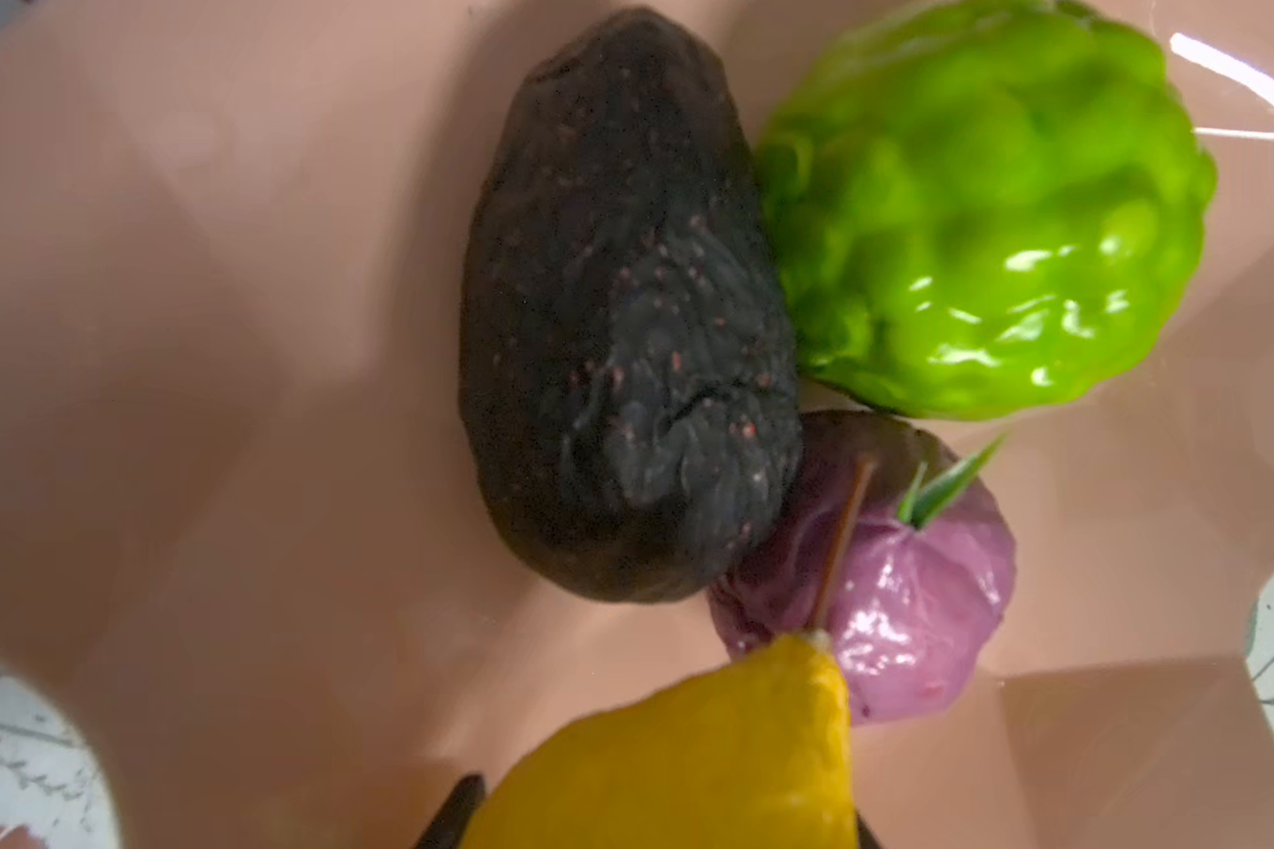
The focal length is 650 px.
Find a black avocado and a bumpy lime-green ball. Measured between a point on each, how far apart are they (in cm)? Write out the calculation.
Black avocado: pixel (615, 315), depth ≈ 8.8 cm
Bumpy lime-green ball: pixel (984, 205), depth ≈ 9.5 cm
Gap in the image plane ≈ 5.6 cm
Depth gap = 9.5 - 8.8 = 0.7 cm
Straight-line distance = sqrt(gap in the image plane^2 + depth gap^2) = sqrt(5.6^2 + 0.7^2) = 5.6 cm
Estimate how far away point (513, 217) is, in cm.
9.6
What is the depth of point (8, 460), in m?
0.066
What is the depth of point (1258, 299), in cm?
14.4
